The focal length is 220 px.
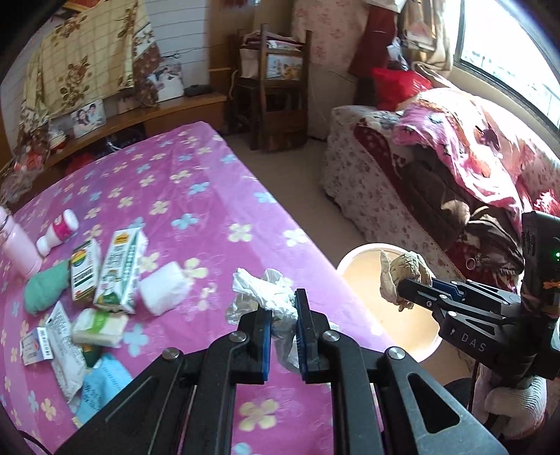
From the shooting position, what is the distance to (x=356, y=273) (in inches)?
18.22

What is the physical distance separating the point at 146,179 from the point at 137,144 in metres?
0.29

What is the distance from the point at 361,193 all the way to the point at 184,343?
82.9 centimetres

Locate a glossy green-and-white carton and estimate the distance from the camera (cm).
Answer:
[120,269], 21.1 cm

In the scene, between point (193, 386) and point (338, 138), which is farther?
point (338, 138)

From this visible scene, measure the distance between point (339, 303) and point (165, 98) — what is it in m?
1.64

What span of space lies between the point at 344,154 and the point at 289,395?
87.9 centimetres

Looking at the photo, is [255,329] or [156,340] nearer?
[255,329]

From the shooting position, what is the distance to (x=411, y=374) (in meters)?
0.05

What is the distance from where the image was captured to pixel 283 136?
134.6 cm

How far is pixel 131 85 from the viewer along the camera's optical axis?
2.568 feet

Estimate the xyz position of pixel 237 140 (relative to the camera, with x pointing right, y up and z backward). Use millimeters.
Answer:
(-329, 785, -1531)

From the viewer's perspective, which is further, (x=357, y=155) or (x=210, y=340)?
(x=357, y=155)

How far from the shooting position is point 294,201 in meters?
1.07

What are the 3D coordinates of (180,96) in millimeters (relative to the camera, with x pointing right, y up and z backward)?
(-710, 1033, -1170)

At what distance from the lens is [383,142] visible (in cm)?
61.8

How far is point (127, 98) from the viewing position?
37.78 inches

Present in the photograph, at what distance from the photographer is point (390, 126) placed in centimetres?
59.8

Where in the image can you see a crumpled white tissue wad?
(266, 290)
